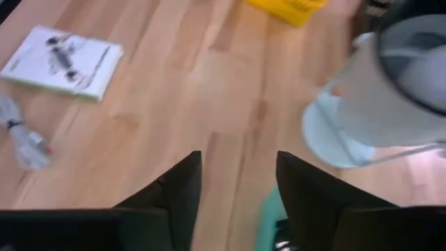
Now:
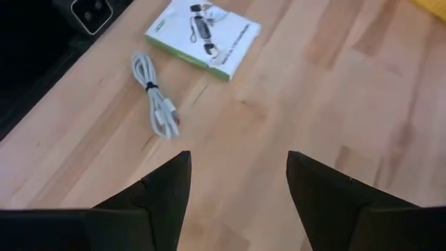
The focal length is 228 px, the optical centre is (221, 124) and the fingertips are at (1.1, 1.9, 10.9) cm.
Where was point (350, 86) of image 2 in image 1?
[211, 81]
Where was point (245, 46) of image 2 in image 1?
[109, 67]
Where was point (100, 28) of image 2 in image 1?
out of view
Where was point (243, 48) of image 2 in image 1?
[107, 69]
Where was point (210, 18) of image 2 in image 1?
[71, 48]
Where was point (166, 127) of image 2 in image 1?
[32, 161]
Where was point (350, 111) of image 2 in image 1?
[214, 102]
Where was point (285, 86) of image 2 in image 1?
[154, 94]
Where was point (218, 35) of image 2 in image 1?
[79, 62]
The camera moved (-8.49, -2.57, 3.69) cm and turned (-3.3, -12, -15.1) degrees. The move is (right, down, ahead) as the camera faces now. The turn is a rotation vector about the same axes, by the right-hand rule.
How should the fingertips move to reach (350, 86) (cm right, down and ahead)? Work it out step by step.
Match in image 1: (211, 81)
Lens distortion: small
With the camera's turn undone = (211, 81) rotated by (3.3, 12, 15.1) degrees = (273, 72)
Shift in x = 273 - 350 = -77 px
Pixels from centre = 273 - 221 = 52 px
Depth = (focal length * move right - pixels from centre * move ahead) / shift = (228 * (-8.49) - 52 * 3.69) / (-77) = (-1935.72 - 191.88) / (-77) = -2127.6 / (-77) = 27.6 cm
Right of the camera ~ 15.7 cm
Down from the camera ~ -4.7 cm
Offset = (right, down, depth) - fingertips = (15.7, -4.7, 27.6) - (1.1, 1.9, 10.9) = (14.6, -6.6, 16.7) cm
Would the fingertips close on that exact spot? no
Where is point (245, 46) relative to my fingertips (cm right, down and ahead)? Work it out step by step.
Match in image 1: (109, 67)
Lens distortion: small
With the camera's turn undone = (109, 67) rotated by (3.3, 12, 15.1) degrees = (180, 37)
Shift in x = 180 - 245 = -65 px
Pixels from centre = 180 - 221 = -41 px
Depth = (focal length * move right - pixels from centre * move ahead) / shift = (228 * (-8.49) - (-41) * 3.69) / (-65) = (-1935.72 - (-151.29)) / (-65) = -1784.43 / (-65) = 27.5 cm
Right of the camera = (x - centre x) * depth / focal length = (245 - 221) * 27.5 / 228 = 2.9 cm
Down from the camera = (y - centre y) * depth / focal length = (46 - 124) * 27.5 / 228 = -9.4 cm
Offset = (right, down, depth) - fingertips = (2.9, -9.4, 27.5) - (1.1, 1.9, 10.9) = (1.8, -11.3, 16.6) cm
Would the fingertips close on that exact spot? no
